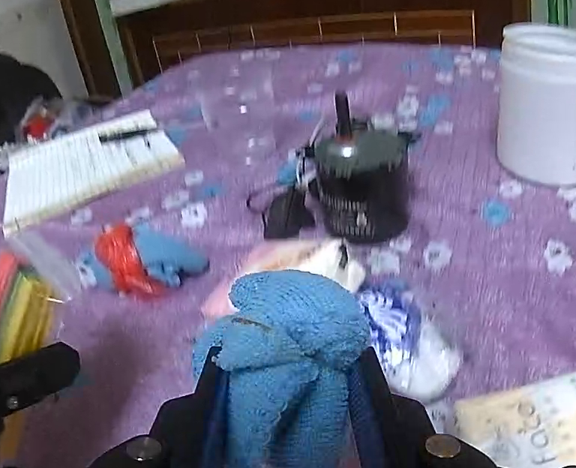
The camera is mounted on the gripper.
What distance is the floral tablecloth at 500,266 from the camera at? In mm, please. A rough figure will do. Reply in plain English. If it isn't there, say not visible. Looks like 243 mm.
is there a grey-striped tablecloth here Nope
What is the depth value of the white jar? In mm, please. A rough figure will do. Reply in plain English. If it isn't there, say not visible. 269 mm from the camera.
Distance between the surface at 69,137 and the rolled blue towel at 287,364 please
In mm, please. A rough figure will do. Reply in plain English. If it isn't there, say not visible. Best guess: 519 mm.
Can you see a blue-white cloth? Yep
